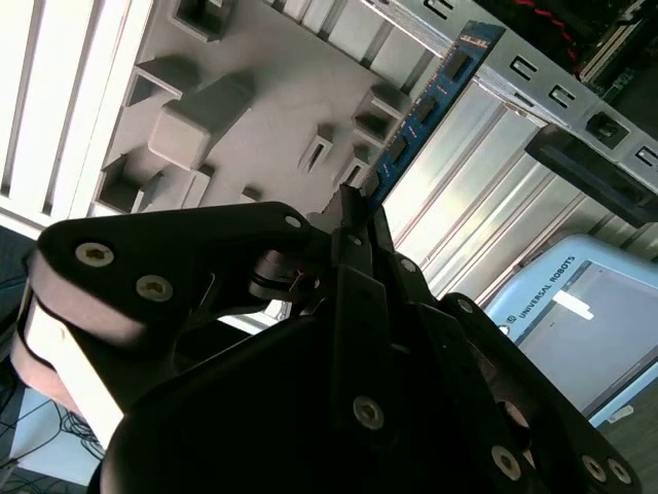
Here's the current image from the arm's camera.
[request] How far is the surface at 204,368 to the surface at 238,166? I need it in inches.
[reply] Just about 12.4 inches.
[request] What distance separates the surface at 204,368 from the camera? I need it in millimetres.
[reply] About 69 millimetres from the camera.
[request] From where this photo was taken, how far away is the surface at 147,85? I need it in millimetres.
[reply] Roughly 316 millimetres from the viewpoint.
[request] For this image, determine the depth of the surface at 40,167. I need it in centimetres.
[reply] I'd say 37.6 centimetres.
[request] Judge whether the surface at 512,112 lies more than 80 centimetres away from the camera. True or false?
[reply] False.
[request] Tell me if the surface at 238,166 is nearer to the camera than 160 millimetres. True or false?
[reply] False.
